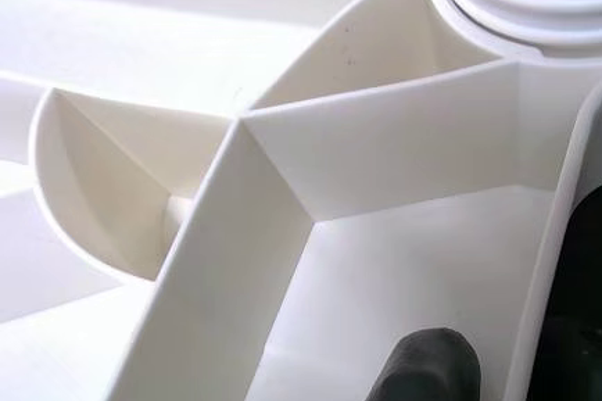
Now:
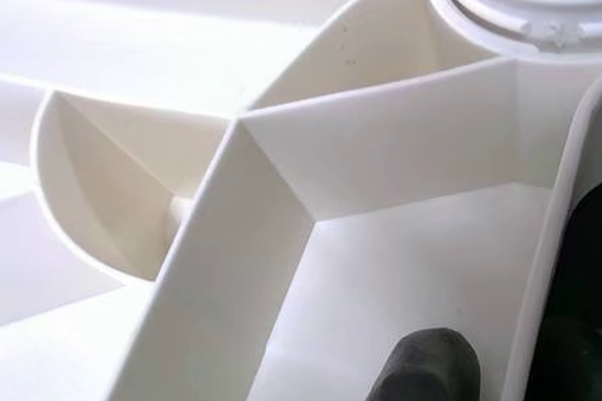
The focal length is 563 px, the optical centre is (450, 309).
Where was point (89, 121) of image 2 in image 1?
[85, 121]
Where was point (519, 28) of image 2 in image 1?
[521, 32]
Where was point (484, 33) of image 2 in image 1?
[487, 36]
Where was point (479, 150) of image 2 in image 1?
[478, 155]
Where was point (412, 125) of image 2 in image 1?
[412, 129]
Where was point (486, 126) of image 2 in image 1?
[485, 131]
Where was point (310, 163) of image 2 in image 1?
[308, 165]
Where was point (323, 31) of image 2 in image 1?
[323, 35]
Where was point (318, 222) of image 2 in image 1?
[317, 223]
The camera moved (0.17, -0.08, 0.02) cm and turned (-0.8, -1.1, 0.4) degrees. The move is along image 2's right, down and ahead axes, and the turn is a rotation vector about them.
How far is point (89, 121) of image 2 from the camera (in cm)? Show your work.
Same point in image 1: (85, 121)
Lens distortion: too large to triangulate
Depth by eye ≈ 13.0 cm
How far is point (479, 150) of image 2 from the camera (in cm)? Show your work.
Same point in image 1: (478, 155)
Lens distortion: small
Corrected for the turn = (478, 155) rotated by (0.8, 1.1, -0.4) degrees = (488, 146)
Shift in x = 488 - 479 = 9 px, too small to triangulate
Depth by eye ≈ 11.5 cm
